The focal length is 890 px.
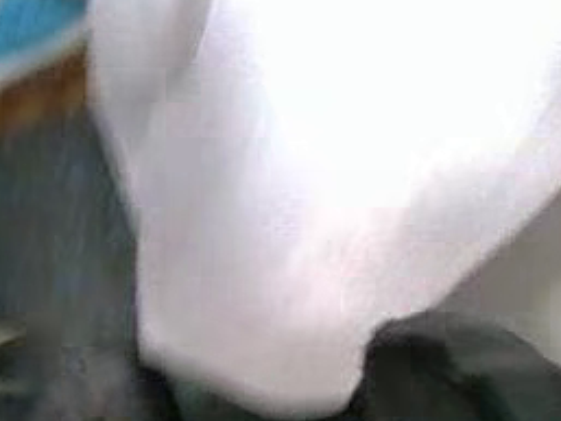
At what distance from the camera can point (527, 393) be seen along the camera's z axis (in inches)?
2.97

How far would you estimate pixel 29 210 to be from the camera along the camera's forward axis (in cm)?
62.2

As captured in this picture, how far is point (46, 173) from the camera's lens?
0.623m

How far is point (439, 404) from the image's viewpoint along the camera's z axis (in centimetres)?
8.1

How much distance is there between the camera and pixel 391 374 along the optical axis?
0.310ft

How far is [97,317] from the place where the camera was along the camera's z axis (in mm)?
624
